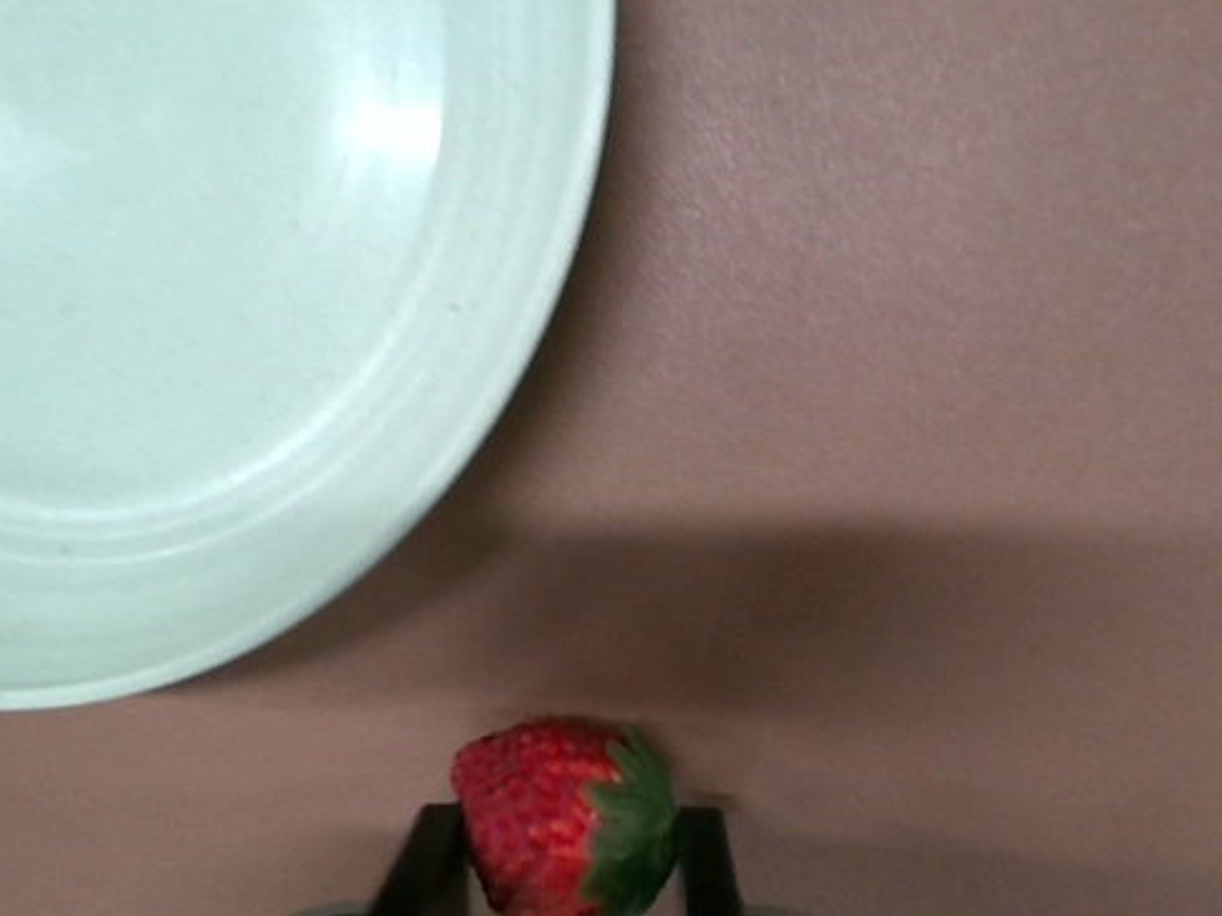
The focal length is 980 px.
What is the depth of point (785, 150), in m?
0.148
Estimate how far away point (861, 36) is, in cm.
14.5
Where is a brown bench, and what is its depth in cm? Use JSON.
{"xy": [1028, 304], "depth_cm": 14.7}
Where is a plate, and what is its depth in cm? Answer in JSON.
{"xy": [193, 611], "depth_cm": 15.0}
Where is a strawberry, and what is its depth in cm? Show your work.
Position in the image: (560, 823)
Endpoints: (472, 849), (674, 795)
Apparent size = √((674 − 472)² + (849 − 795)²) = 209 px
Real size ≈ 3.2 cm
Distance = focal length × real size ÷ apparent size = 980 × 3.2 ÷ 209 = 15.0 cm
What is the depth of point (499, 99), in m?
0.142
